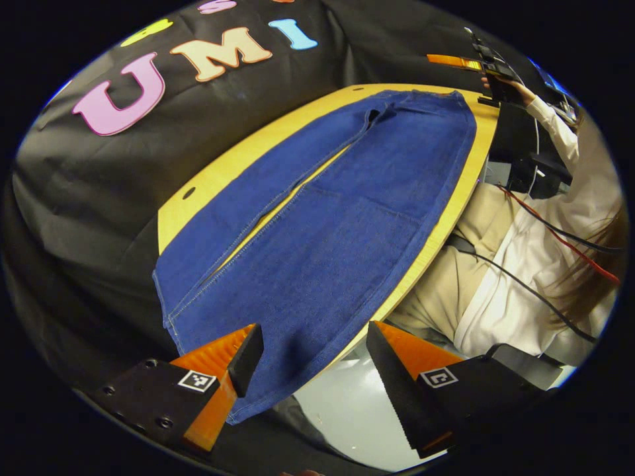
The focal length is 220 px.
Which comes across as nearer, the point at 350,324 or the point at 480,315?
the point at 350,324

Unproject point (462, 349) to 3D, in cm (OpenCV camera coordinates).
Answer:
(24.5, 20.8, 24.5)

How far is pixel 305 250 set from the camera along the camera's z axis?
23.2cm

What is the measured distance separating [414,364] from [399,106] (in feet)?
1.71

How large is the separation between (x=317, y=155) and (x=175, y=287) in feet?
1.15

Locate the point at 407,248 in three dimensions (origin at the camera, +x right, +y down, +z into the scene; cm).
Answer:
(8.6, 1.1, 18.8)

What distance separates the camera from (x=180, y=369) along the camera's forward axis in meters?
0.06

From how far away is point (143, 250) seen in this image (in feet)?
1.91

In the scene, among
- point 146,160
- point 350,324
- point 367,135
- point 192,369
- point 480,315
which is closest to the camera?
point 192,369

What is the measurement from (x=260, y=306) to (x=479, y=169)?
1.138 feet

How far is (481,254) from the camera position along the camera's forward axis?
0.32 metres

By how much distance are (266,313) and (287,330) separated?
0.03 metres

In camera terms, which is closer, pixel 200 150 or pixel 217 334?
pixel 217 334

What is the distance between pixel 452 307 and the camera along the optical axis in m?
0.28

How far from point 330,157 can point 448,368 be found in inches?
13.57

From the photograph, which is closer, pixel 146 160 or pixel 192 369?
pixel 192 369

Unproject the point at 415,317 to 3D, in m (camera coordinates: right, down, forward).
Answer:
(0.182, 0.164, 0.339)

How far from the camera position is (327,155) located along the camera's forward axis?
0.33 metres

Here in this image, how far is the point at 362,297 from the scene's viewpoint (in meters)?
0.18

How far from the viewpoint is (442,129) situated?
290mm

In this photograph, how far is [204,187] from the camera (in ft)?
1.63

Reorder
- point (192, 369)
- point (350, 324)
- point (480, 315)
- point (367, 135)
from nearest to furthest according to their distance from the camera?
point (192, 369) < point (350, 324) < point (480, 315) < point (367, 135)

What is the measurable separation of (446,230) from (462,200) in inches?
2.23
